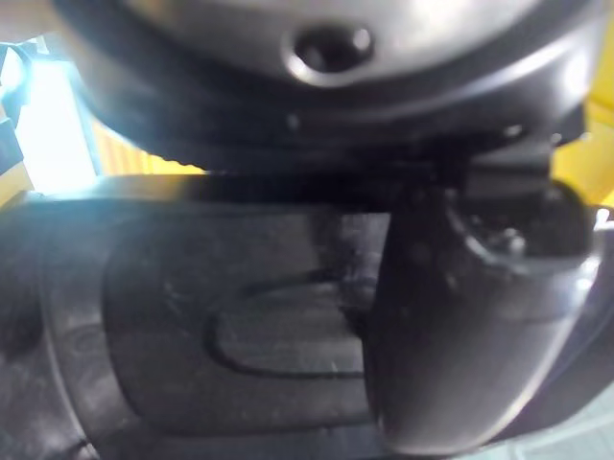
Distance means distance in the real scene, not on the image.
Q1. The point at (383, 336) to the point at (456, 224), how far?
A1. It comes to 0.036 m.

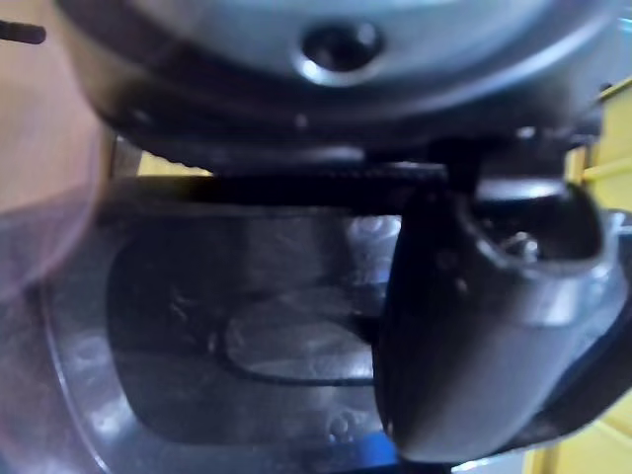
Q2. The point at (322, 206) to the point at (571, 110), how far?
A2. It comes to 0.053 m.

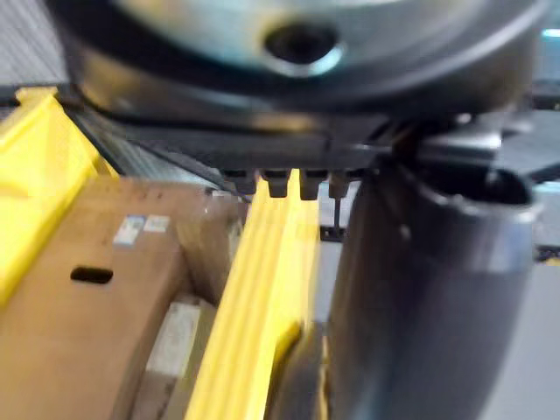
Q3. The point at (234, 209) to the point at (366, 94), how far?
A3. It comes to 0.462 m.

